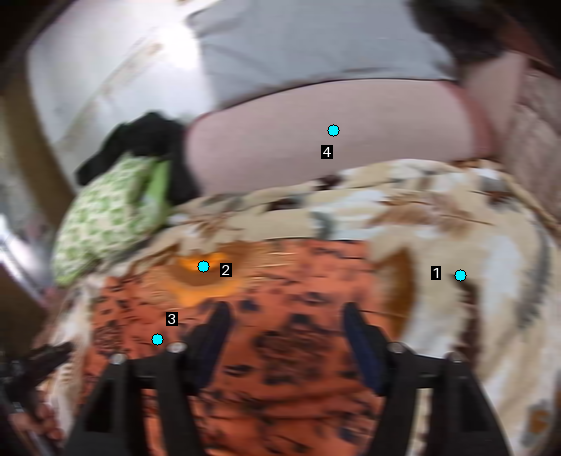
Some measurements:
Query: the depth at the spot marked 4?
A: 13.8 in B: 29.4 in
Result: A
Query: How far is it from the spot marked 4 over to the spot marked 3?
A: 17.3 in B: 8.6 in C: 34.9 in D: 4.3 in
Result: A
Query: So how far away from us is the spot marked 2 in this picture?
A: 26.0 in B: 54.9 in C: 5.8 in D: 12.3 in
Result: D
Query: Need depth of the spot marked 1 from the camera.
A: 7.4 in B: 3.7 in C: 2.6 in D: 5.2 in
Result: A
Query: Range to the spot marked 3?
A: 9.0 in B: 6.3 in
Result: A
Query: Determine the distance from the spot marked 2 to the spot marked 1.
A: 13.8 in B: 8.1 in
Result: A
